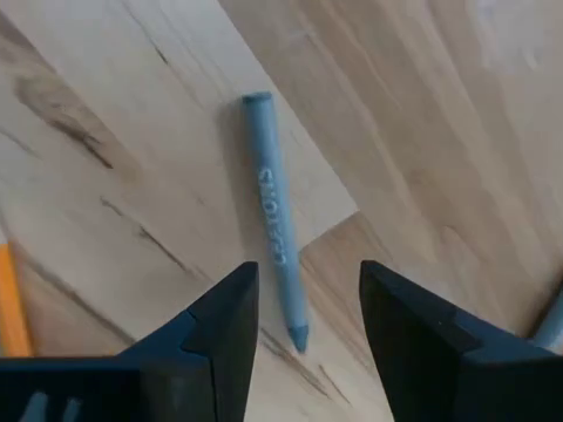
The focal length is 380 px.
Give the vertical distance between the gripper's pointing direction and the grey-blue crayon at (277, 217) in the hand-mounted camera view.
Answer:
Up: 1.4 cm
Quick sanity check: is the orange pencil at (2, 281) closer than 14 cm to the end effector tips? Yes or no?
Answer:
Yes
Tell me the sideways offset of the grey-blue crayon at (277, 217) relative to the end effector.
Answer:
Left: 1.1 cm
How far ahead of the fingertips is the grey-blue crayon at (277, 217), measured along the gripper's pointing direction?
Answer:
1.1 cm
